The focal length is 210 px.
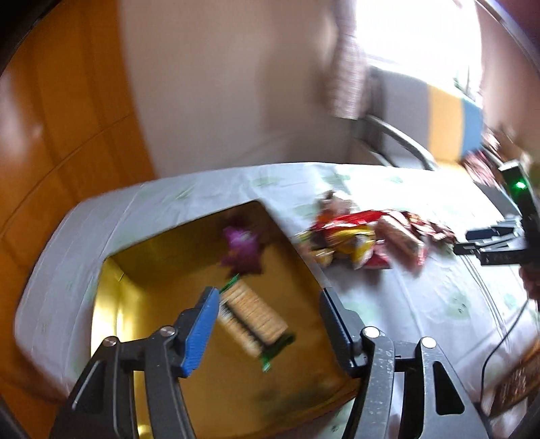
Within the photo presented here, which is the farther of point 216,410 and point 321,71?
point 321,71

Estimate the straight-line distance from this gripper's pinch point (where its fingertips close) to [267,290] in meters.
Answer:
0.127

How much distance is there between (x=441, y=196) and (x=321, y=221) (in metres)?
0.364

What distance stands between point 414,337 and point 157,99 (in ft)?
4.969

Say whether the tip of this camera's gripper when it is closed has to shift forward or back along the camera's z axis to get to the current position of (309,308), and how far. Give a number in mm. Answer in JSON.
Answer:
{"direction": "forward", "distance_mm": 100}

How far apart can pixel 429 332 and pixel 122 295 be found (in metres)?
0.432

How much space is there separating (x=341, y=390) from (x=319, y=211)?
0.899 feet

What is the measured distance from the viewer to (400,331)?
0.191m

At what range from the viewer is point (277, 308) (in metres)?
0.234

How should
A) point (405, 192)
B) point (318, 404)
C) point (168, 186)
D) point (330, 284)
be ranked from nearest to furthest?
point (318, 404) → point (330, 284) → point (405, 192) → point (168, 186)

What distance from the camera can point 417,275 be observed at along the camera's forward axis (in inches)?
9.47

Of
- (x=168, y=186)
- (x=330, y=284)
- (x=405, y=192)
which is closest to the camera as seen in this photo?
(x=330, y=284)

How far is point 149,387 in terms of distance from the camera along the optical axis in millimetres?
42

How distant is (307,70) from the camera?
2.996ft

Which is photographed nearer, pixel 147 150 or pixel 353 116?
pixel 353 116

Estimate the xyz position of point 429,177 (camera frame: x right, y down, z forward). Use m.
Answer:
(0.458, -0.165, 0.441)

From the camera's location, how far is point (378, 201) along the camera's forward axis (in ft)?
1.195

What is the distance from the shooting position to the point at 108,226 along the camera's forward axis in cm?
38.1

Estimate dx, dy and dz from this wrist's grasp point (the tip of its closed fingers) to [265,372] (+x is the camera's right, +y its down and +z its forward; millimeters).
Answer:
(-3, 107, 51)

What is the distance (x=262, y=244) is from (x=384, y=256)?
176 millimetres

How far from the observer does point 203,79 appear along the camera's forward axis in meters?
0.916

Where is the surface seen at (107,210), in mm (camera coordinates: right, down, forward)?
(-429, -67, 429)

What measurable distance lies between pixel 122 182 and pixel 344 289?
3.827 ft

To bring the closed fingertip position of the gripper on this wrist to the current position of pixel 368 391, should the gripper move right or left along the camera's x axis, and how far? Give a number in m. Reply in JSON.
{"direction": "right", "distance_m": 0.030}

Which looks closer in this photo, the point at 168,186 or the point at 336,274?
the point at 336,274

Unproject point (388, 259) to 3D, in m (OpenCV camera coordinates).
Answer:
(0.177, 0.035, 0.267)

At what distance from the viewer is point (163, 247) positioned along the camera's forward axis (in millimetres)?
289
